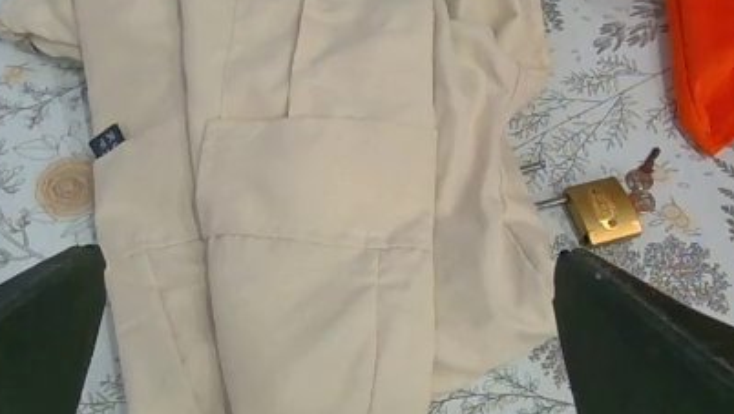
please estimate depth for the spot at (329,405)
I need it in centimeters. Use a full sentence.
In this image, the depth of the spot at (329,405) is roughly 34.1 centimetres.
please estimate depth for the spot at (424,314)
I need it in centimeters. Use a full sentence.
In this image, the depth of the spot at (424,314) is roughly 35.6 centimetres.
please estimate depth for the spot at (705,75)
I need it in centimeters. Use a full sentence.
In this image, the depth of the spot at (705,75) is roughly 47.0 centimetres.
please estimate depth for the spot at (393,126)
I need it in centimeters. Use a full sentence.
In this image, the depth of the spot at (393,126) is roughly 40.2 centimetres.
please estimate depth for the spot at (493,144)
I need it in centimeters. Use a full sentence.
In this image, the depth of the spot at (493,144) is roughly 40.5 centimetres.
please estimate depth for the spot at (587,124)
I need it in centimeters. Use a full sentence.
In this image, the depth of the spot at (587,124) is roughly 47.4 centimetres.
how far the spot at (587,124) from the spot at (705,75)
I need it in centimeters. Use a full sentence.
Between the spot at (587,124) and the spot at (705,75), the distance is 7.6 centimetres.
How far would I have to move to get from the spot at (720,33) to the spot at (329,405) in a straight line, in centimeters? Use a full sentence.
Going straight from the spot at (720,33) to the spot at (329,405) covers 33.1 centimetres.
